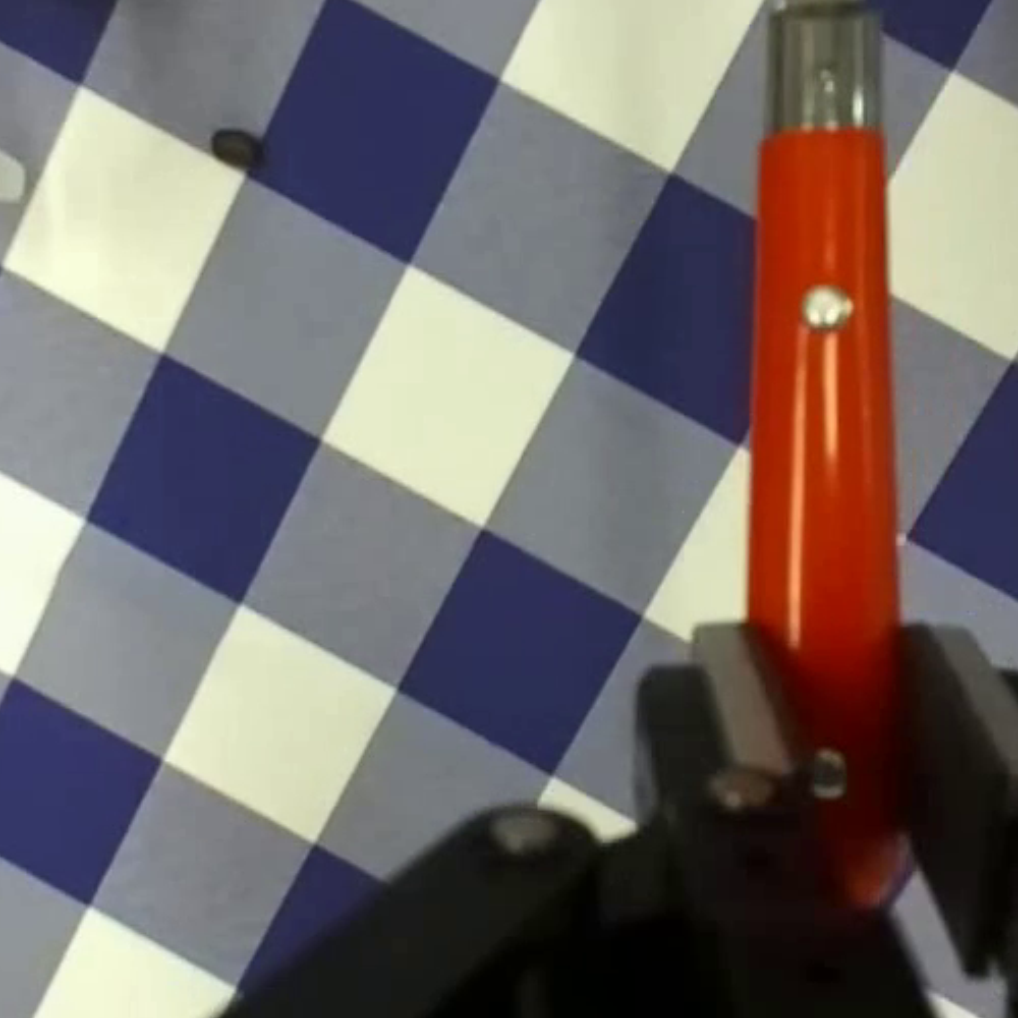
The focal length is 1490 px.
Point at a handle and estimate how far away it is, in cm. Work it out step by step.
Location: (821, 569)
Edges: (750, 518), (894, 515)
Span in pixels = √((894 − 750)² + (518 − 515)²) = 144 px
Actual span ≈ 1.6 cm
Depth = focal length × actual span ÷ span in pixels = 1490 × 1.6 ÷ 144 = 16.6 cm
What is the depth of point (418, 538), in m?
0.334
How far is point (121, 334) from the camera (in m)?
0.334
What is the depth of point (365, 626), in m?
0.339
